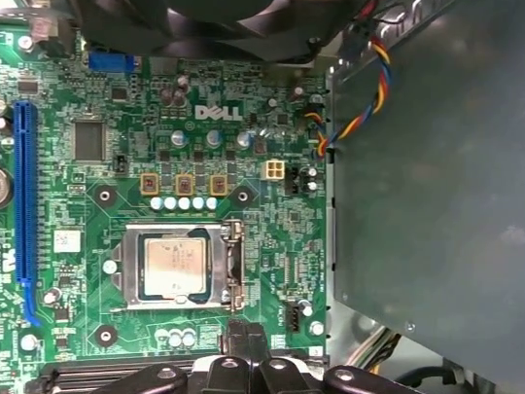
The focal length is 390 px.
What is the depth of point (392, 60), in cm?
17.4
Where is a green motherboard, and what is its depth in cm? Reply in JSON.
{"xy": [180, 155], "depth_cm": 21.3}
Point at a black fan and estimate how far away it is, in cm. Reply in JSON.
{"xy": [233, 15], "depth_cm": 12.8}
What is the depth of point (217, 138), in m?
0.208
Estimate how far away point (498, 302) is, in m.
0.118
